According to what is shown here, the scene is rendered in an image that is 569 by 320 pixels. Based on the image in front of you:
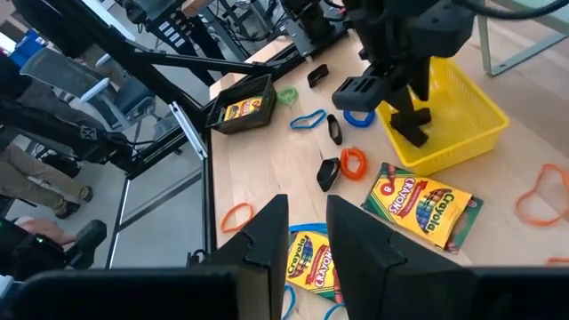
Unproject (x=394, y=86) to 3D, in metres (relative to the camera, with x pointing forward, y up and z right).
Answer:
(0.309, 0.077, 0.119)

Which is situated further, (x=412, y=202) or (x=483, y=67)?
(x=483, y=67)

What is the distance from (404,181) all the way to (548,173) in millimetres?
141

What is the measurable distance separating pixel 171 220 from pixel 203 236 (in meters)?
1.66

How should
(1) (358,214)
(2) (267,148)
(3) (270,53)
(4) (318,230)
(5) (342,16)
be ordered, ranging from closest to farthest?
(1) (358,214) → (4) (318,230) → (2) (267,148) → (5) (342,16) → (3) (270,53)

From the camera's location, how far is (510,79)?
1.249 feet

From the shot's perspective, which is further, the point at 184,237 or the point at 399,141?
the point at 184,237

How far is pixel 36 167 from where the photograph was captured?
2.47 metres

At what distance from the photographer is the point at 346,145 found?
470mm

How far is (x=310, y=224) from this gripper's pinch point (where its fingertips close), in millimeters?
319

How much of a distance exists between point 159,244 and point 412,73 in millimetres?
2028

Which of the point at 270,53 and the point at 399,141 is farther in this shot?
the point at 270,53

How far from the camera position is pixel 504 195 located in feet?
1.02

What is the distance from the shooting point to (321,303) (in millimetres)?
353

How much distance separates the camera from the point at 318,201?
43.9 cm

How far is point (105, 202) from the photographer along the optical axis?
2.79m

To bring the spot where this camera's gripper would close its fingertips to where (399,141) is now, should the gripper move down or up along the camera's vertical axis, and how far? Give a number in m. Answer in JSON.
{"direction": "up", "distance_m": 0.042}

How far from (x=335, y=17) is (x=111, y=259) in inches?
92.84

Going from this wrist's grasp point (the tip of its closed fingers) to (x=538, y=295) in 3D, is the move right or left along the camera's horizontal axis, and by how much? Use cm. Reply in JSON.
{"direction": "right", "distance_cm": 2.1}

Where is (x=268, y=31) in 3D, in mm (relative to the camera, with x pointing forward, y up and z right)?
(2446, 1077, -128)

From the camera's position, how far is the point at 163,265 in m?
1.81

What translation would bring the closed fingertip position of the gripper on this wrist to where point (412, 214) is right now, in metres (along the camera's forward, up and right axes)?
(0.229, -0.048, 0.142)

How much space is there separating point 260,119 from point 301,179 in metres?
0.18

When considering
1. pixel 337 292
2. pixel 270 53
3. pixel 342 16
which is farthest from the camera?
pixel 270 53

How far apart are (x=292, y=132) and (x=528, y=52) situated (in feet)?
1.21

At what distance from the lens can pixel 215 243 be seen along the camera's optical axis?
0.51 m

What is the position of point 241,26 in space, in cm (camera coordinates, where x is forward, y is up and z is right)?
(282.9, 129.9, -41.0)
